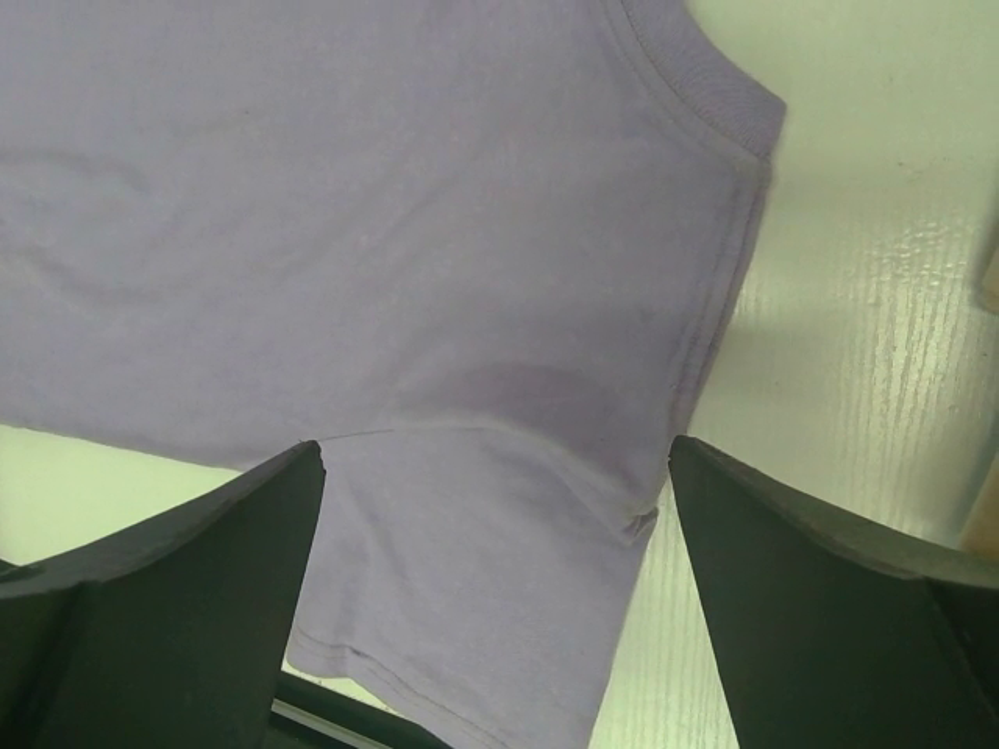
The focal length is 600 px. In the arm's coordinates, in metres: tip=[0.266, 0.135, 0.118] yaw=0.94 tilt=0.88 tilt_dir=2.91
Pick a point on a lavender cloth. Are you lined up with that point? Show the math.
Lavender cloth: pixel (431, 237)
Spot straight below the gripper: (613, 403)
Gap right in the picture ≈ -0.082 m
Gap up in the picture ≈ 0.071 m
Picture right, in the arm's axes = (cos(yaw), sin(yaw)) = (cos(0.94), sin(0.94)) = (0.590, 0.808)
Picture up, in the arm's axes = (-sin(yaw), cos(yaw)) = (-0.808, 0.590)
Move = gap right × picture right + gap up × picture up = -0.082 × (0.590, 0.808) + 0.071 × (-0.808, 0.590) = (-0.106, -0.024) m
Target = tip + move = (0.266, 0.135) + (-0.106, -0.024) = (0.160, 0.111) m
Distance to move = √((-0.106)² + (-0.024)²) = 0.109 m
Lined up (within 0.02 m)? 0.109 ≥ 0.02, so no
